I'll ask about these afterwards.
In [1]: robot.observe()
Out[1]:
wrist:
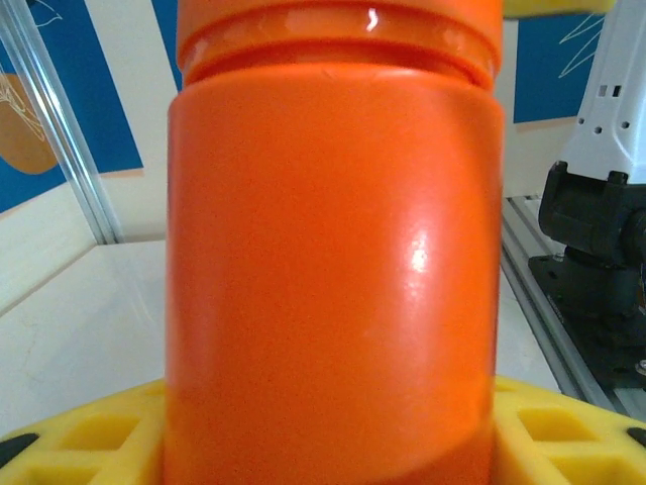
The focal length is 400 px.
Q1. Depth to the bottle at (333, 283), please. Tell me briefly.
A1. Maybe 5.0 cm.

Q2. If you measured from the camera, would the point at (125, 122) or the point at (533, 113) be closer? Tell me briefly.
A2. The point at (533, 113) is nearer the lens.

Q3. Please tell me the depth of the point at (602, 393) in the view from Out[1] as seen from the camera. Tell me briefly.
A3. Maybe 31.3 cm.

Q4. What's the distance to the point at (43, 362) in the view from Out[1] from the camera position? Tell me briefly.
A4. It's 46.3 cm away.

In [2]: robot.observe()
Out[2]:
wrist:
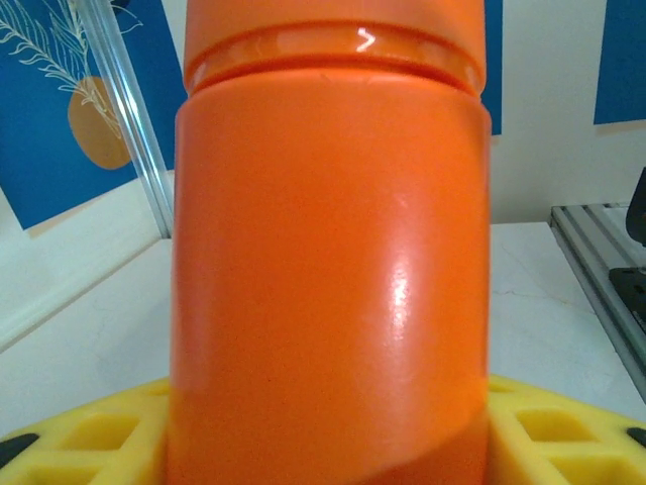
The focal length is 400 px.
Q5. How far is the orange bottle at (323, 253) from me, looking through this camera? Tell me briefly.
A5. About 5.3 cm.

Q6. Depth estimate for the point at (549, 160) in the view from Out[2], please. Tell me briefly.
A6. Somewhere near 60.9 cm.

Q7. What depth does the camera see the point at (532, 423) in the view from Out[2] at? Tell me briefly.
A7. Looks like 6.7 cm.

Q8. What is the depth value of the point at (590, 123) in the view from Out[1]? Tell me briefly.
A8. 31.4 cm, roughly.

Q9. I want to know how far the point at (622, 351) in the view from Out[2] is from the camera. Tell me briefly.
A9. Looks like 34.3 cm.

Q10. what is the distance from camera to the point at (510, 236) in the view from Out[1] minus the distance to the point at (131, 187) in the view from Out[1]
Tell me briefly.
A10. My estimate is -21.3 cm.

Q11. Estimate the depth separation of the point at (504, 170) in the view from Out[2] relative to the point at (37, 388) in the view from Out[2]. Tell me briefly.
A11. It's 19.5 cm farther away.

